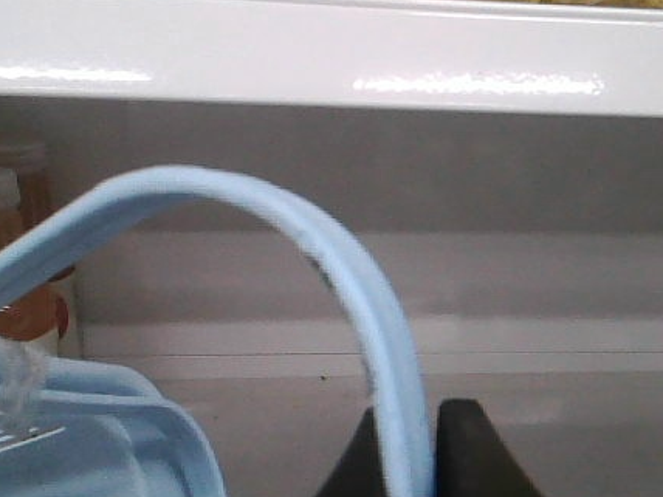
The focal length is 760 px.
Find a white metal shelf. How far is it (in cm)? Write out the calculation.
Pixel: (442, 61)
Edges: (439, 108), (443, 0)
Size in pixels = sqrt((443 - 439)^2 + (108 - 0)^2) = 108 px
Actual size ≈ 3.2 cm
Distance = focal length * actual size / size in pixels = 760 * 3.2 / 108 = 22.5 cm
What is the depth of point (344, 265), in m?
0.11
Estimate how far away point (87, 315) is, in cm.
60.9
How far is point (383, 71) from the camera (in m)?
0.23
